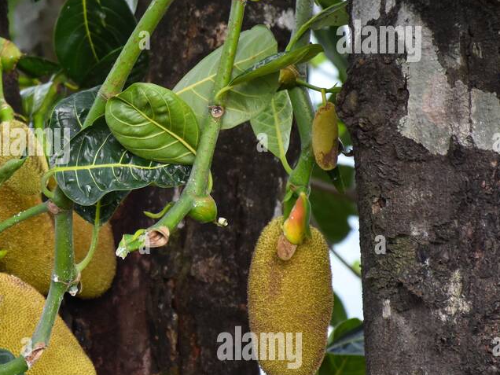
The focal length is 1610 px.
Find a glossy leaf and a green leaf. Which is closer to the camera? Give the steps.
Glossy leaf: pixel (92, 31), depth ≈ 246.8 cm
Green leaf: pixel (100, 157), depth ≈ 192.7 cm
Comparison: 192.7 < 246.8
Closer to the camera: green leaf
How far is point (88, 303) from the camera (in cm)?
231.0
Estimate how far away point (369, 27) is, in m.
1.906
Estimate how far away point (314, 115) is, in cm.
199.6
